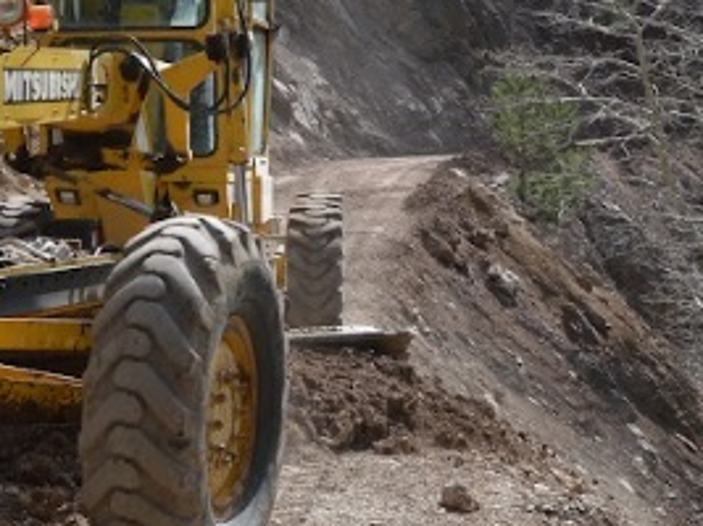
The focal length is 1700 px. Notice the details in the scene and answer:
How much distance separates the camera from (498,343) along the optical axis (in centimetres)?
1758

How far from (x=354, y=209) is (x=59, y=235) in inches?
509

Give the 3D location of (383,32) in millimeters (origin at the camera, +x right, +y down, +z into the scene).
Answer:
(806, -6000, 44289)

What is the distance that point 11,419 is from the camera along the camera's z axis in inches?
239

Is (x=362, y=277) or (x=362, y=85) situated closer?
(x=362, y=277)

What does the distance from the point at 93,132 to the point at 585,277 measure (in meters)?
16.8

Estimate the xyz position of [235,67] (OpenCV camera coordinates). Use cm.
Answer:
(-64, -109, 940)

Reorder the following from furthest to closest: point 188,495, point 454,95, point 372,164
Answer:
point 454,95 > point 372,164 > point 188,495

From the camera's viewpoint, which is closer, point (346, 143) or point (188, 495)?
point (188, 495)

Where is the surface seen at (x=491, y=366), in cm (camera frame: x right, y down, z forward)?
(131, 99, 1637)

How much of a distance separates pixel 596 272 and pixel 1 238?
58.7 ft

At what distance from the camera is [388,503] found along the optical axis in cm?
812

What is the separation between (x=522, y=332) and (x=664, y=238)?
3.03m

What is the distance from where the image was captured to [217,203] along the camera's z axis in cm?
963

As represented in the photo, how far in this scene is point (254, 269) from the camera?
21.1ft

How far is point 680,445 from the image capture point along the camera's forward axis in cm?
1734

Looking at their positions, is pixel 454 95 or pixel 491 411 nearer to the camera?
pixel 491 411

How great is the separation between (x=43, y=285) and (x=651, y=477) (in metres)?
9.13

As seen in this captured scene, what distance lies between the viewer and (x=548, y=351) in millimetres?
18457

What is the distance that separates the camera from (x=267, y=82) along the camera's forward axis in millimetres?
11013

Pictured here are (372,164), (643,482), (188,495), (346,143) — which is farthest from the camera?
(346,143)

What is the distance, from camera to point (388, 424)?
9.64 metres

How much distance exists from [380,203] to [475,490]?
550 inches
